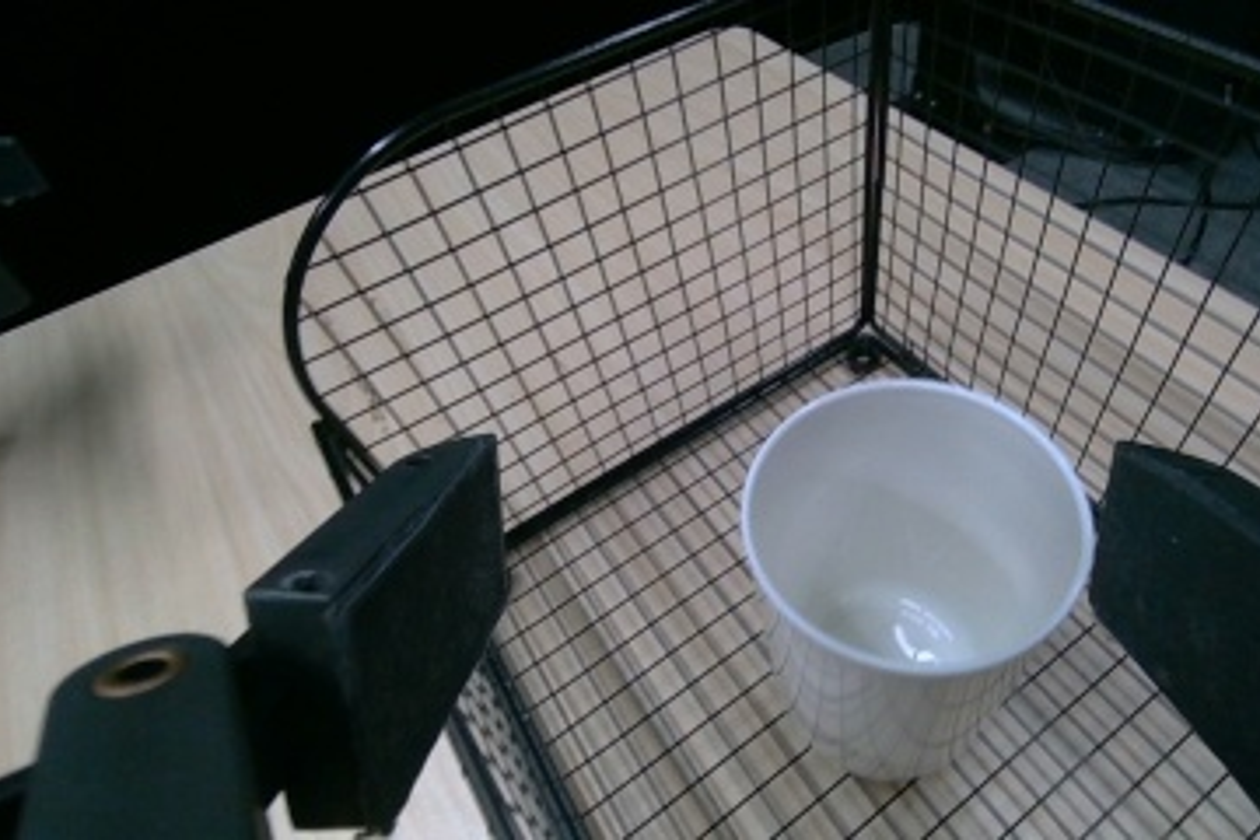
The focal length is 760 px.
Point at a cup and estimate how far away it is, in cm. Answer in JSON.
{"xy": [911, 561], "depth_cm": 23.6}
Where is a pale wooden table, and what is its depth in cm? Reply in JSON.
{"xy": [141, 456], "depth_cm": 34.4}
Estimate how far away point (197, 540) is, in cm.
31.3
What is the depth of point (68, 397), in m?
0.374
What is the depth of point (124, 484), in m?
0.336
